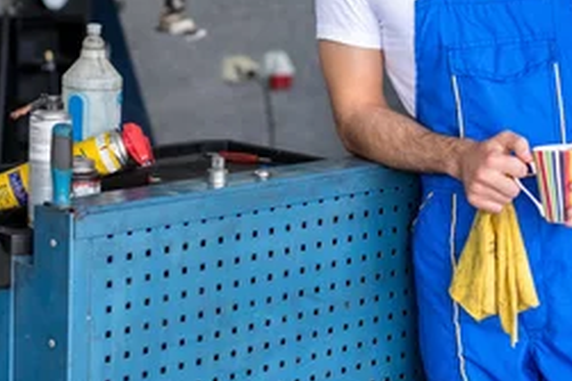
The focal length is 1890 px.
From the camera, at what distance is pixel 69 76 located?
108 inches

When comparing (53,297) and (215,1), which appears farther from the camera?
(215,1)

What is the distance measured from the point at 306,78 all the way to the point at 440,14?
407 centimetres

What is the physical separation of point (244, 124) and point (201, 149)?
3445mm

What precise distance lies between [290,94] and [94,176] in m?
4.19

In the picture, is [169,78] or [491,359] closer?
[491,359]

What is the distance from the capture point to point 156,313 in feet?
8.42

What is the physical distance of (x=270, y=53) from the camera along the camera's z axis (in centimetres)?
662

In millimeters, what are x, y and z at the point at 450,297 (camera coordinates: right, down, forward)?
(240, 157, 2782)

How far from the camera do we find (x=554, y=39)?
8.95 feet

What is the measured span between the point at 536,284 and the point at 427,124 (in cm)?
29

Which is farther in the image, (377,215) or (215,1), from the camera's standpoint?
(215,1)

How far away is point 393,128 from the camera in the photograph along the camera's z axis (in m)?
2.78

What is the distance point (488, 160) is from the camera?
8.55 ft

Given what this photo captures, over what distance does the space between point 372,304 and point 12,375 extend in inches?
23.5

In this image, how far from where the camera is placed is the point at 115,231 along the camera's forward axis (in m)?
2.49

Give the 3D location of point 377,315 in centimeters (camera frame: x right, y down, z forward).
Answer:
(14, 19, 289)

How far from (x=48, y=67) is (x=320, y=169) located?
2370 millimetres

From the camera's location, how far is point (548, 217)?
2.64 meters

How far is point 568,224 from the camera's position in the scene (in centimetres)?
264

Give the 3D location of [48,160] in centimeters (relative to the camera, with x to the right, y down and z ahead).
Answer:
(-32, -4, 256)
